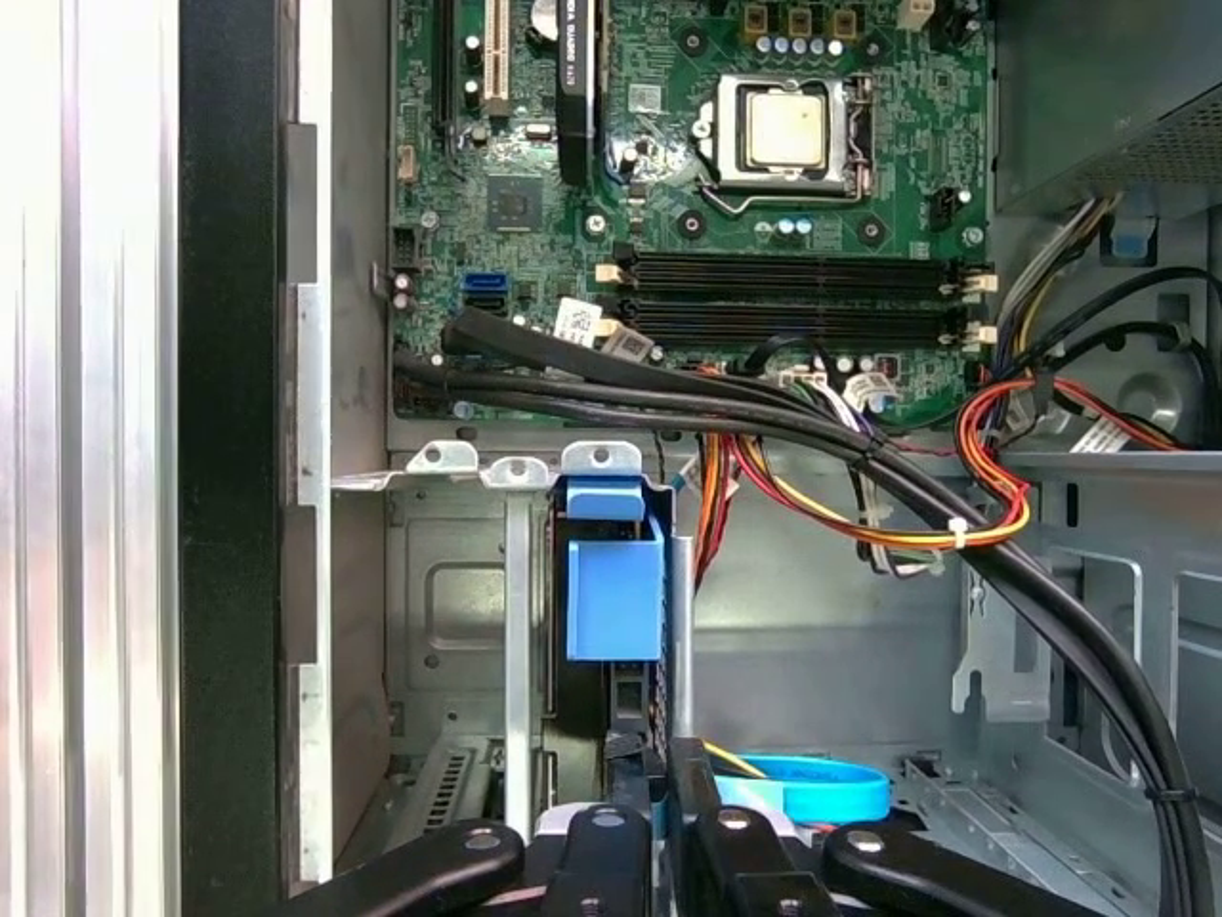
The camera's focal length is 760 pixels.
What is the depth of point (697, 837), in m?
0.11
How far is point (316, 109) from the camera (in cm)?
15.2
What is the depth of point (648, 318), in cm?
30.0
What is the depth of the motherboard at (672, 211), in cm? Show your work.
True size ~ 24.6 cm
Endpoints: (392, 211), (986, 211)
Size in pixels = 986 - 392 = 594 px
Distance from the camera = focal length * true size / size in pixels = 760 * 24.6 / 594 = 31.5 cm
